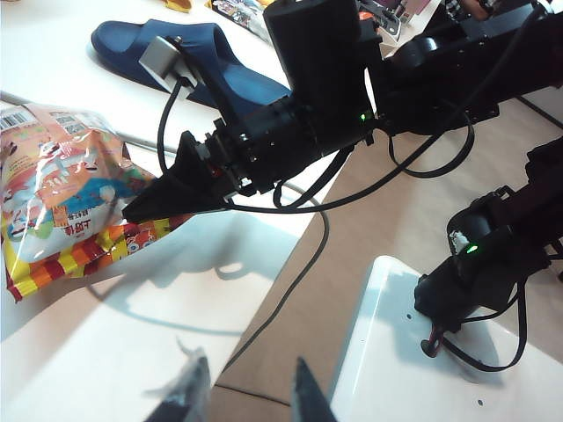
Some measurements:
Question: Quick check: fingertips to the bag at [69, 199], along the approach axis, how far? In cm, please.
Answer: 16.4 cm.

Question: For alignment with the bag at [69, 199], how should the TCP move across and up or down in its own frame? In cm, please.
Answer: 13.3 cm to the left, 3.8 cm down.

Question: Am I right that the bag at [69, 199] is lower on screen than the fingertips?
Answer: No.

